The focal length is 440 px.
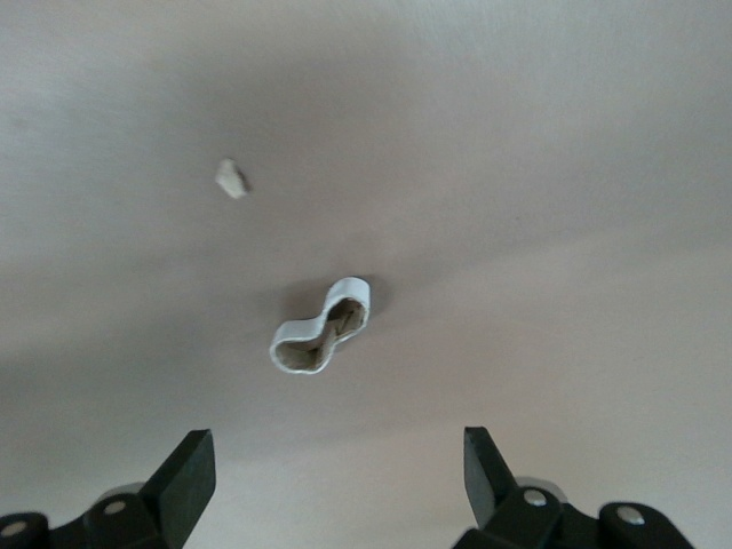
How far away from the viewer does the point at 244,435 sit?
30.8 centimetres

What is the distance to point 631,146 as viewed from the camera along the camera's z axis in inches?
8.10

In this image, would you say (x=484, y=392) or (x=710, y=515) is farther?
(x=710, y=515)

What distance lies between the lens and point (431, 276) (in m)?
0.242

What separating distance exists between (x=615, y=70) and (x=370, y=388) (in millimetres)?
215

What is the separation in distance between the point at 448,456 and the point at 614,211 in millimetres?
200

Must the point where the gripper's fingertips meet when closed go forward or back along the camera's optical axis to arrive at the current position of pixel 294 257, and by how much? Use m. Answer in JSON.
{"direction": "forward", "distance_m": 0.074}

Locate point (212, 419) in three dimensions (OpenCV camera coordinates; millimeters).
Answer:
(-107, 97, 300)

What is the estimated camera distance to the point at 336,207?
0.732ft

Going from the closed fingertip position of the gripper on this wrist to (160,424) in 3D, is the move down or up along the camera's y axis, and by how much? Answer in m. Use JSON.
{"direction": "down", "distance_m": 0.043}

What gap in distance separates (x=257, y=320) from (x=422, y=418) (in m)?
0.128

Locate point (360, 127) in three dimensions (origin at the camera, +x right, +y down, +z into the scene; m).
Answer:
(-0.004, -0.068, 0.203)

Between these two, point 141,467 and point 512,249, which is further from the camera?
point 141,467

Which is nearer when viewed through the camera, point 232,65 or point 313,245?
point 232,65

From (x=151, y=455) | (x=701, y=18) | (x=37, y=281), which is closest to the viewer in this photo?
(x=701, y=18)

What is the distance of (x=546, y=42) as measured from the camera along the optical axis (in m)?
0.185

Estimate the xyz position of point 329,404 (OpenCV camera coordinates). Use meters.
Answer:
(-0.026, 0.084, 0.292)

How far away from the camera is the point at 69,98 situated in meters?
0.199

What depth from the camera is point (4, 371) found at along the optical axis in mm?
281

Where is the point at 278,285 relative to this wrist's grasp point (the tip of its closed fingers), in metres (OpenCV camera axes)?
(-0.039, -0.055, 0.082)

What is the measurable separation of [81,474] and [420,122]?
35.0cm

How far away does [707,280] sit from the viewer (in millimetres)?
241

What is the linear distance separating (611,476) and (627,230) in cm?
20.4

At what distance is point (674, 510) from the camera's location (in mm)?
345

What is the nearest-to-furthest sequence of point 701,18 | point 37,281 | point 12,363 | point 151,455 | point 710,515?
1. point 701,18
2. point 37,281
3. point 12,363
4. point 151,455
5. point 710,515

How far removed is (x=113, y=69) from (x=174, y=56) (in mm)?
28

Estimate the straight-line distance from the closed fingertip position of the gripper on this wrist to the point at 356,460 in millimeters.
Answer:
173
